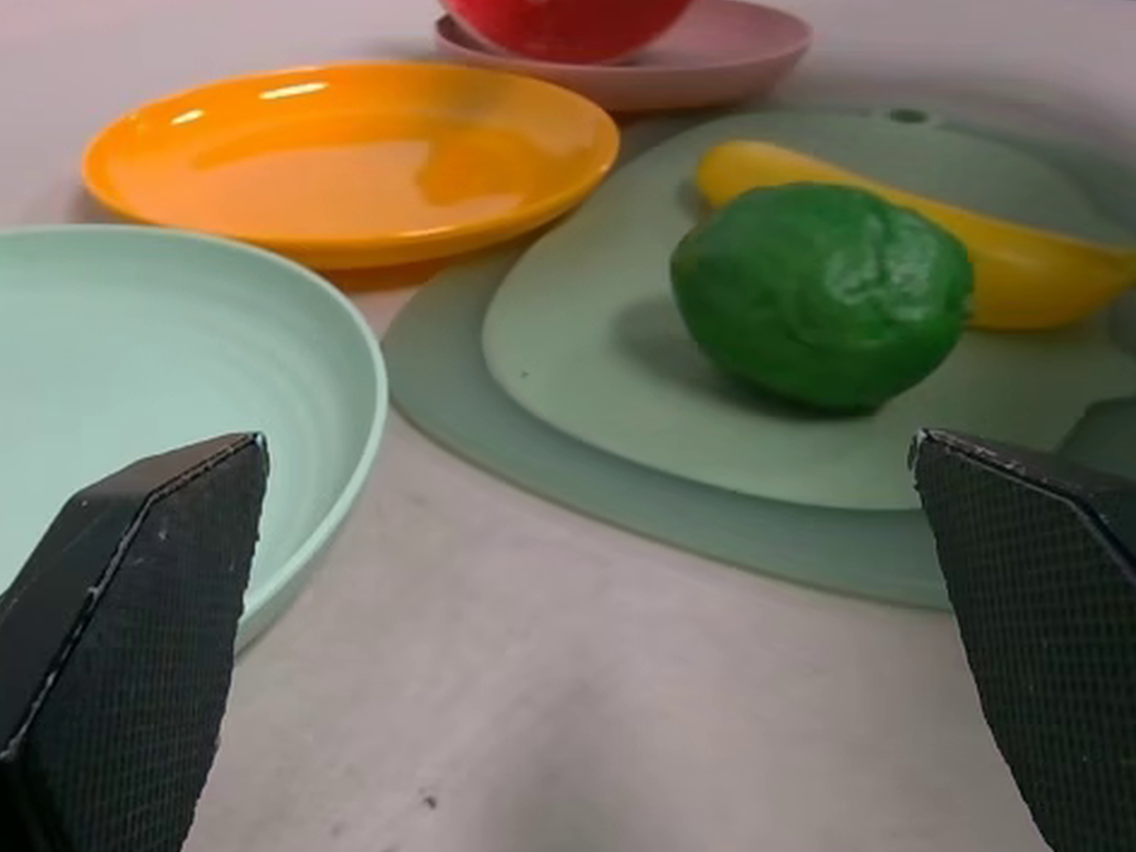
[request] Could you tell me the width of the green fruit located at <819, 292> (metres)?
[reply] 0.066 metres.
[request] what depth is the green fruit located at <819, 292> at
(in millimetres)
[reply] 208 millimetres.
